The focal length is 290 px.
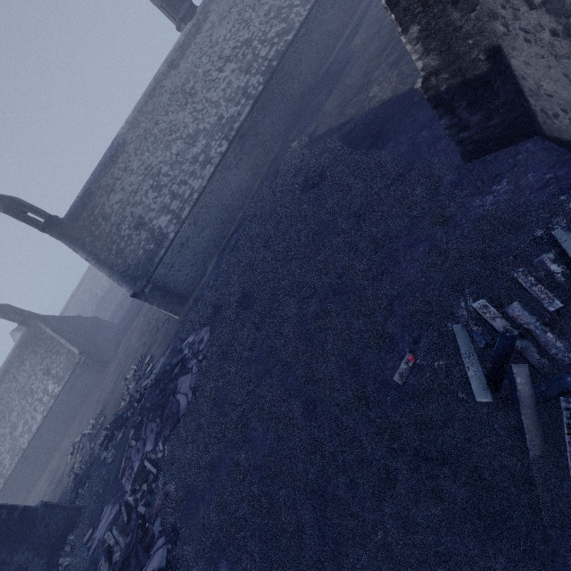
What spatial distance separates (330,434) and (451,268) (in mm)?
3874

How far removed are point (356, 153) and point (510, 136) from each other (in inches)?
205

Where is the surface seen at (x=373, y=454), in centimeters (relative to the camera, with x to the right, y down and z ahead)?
(148, 284, 480)

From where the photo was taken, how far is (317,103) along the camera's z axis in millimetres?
18062

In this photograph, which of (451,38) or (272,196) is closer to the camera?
(451,38)

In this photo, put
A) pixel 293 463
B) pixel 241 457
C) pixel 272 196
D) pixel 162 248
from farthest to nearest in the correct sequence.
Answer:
pixel 162 248 > pixel 272 196 > pixel 241 457 > pixel 293 463

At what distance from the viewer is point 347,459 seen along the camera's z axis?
5.07m

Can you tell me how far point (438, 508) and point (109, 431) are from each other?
19.2 meters

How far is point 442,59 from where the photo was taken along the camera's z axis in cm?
500

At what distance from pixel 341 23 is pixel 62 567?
35416 mm

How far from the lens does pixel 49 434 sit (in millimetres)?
31344

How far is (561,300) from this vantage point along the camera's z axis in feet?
13.0

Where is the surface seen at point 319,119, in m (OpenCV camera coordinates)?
(1.94, -9.33, 16.09)

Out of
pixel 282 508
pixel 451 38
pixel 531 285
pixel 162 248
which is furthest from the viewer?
pixel 162 248

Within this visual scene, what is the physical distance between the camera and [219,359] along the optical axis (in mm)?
11633

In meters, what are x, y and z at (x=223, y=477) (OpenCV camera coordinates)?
(-1.60, 4.96, 7.37)

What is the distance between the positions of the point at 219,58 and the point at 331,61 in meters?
8.10

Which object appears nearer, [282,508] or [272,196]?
[282,508]

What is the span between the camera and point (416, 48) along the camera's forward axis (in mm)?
4984

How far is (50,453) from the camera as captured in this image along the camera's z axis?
31.7 metres

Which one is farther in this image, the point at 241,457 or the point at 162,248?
the point at 162,248

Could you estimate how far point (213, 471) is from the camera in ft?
27.7

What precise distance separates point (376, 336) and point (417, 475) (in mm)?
2346
